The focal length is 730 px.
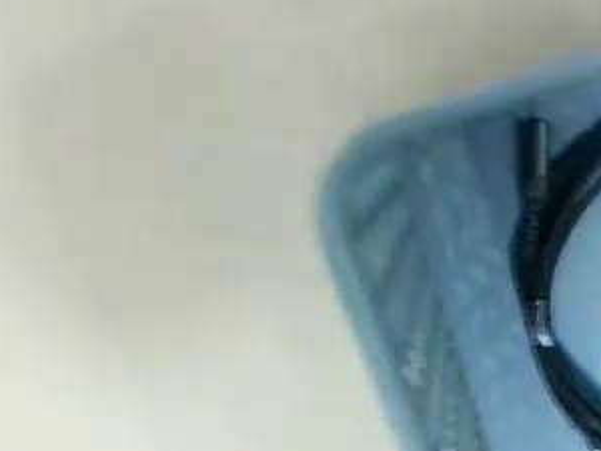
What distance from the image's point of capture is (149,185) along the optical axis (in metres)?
0.318

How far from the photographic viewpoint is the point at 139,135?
1.029 feet

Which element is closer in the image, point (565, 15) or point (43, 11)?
point (565, 15)

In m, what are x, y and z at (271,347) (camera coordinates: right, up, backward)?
(-0.014, -0.055, -0.326)

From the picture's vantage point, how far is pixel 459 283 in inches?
11.73

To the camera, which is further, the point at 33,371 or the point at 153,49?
the point at 33,371

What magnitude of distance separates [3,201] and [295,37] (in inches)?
6.36

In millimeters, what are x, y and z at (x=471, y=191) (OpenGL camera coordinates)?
(69, 14, -288)

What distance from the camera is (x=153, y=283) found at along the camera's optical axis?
329 millimetres

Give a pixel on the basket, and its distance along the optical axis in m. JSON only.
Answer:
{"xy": [419, 389], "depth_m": 0.205}

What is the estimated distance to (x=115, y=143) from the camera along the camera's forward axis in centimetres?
31.6

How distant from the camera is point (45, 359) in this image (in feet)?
1.152

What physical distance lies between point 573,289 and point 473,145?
7.5 cm

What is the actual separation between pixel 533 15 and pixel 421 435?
0.574ft

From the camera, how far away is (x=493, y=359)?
303 mm

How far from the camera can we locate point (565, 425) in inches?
11.97

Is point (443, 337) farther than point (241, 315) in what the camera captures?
No

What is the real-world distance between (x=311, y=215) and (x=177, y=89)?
8.0cm
